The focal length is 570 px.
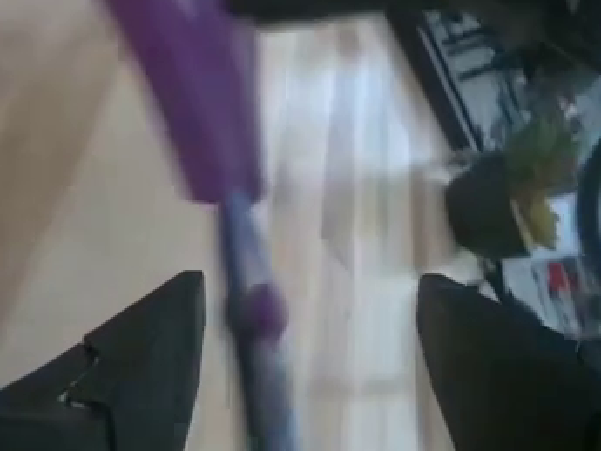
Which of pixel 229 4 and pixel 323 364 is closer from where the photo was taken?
pixel 229 4

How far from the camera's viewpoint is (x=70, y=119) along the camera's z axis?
0.145 meters

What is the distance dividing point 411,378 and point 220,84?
0.914ft

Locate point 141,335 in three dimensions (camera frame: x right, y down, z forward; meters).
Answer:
(-0.022, 0.015, 0.076)

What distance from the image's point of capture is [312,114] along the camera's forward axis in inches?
11.57

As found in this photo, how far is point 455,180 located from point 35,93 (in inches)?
17.72

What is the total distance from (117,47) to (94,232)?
0.061 metres

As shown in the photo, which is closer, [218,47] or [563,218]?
[218,47]

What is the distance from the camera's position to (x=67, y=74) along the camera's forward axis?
0.480ft

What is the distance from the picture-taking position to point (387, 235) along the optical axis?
0.365m

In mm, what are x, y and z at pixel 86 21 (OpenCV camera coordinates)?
(-62, -59, 157)

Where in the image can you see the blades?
[256, 314]

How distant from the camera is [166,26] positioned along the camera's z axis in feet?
0.321

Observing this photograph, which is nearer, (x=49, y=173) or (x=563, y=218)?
(x=49, y=173)

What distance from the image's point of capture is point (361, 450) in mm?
264

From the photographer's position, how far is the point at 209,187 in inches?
4.36

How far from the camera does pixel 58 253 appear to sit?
13.3cm

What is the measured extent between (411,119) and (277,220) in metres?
0.290
